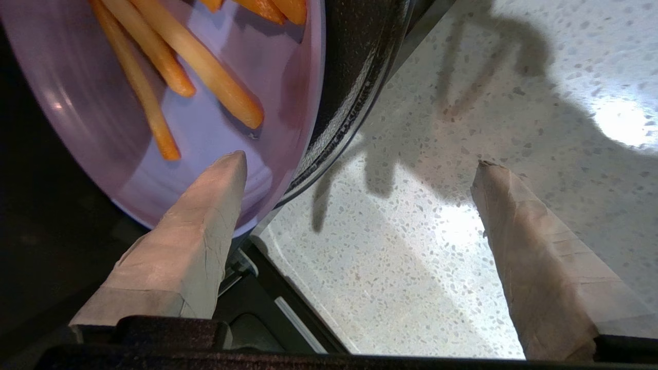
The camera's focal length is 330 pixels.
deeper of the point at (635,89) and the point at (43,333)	The point at (43,333).
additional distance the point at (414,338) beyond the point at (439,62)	7.3 cm.
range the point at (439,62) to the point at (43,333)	26.0 cm.
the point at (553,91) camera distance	15.3 cm.
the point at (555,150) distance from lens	16.1 cm.
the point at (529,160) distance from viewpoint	16.8 cm.
